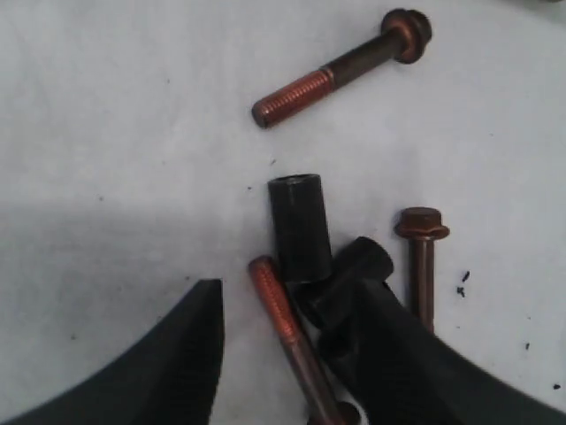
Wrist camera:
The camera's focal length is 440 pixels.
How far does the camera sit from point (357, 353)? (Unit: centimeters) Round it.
Estimated at 11cm.
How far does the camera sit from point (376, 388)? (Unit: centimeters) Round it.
Estimated at 10cm.
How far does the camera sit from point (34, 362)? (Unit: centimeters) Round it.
Estimated at 12cm.
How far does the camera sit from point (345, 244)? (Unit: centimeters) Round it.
Estimated at 16cm.
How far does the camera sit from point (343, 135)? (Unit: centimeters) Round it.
Estimated at 16cm.
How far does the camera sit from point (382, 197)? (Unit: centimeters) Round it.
Estimated at 17cm.
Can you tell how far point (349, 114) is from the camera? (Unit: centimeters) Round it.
The camera is 16cm from point (349, 114).
